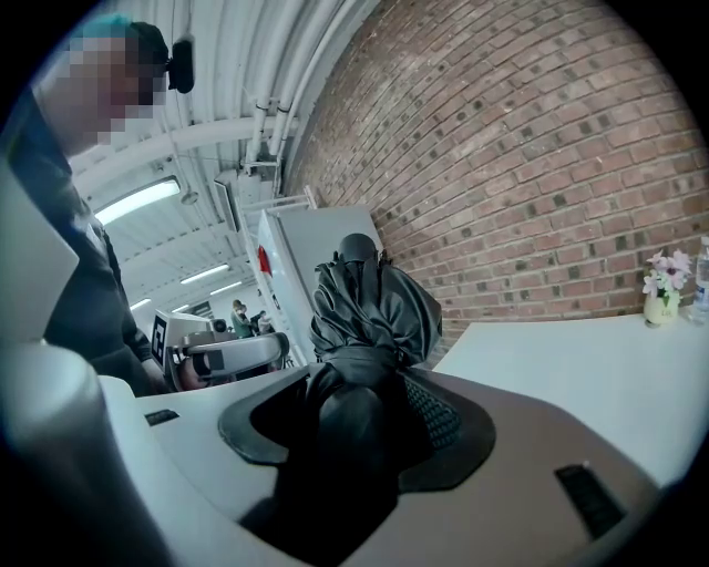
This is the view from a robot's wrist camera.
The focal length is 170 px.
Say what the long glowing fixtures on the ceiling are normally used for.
They are normally used to light up the room.

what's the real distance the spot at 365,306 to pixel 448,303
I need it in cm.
It comes to 83.0 centimeters.

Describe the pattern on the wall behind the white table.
The wall has rows of reddish-brown bricks with lighter mortar lines and scattered darker bricks.

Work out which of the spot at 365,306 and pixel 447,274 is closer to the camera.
The spot at 365,306, by the look of it.

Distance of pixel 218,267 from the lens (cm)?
325.0 centimeters from the camera.

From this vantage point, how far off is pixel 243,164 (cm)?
I'd say 154.1 centimeters.

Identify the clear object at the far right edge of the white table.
It is a clear plastic bottle with a label.

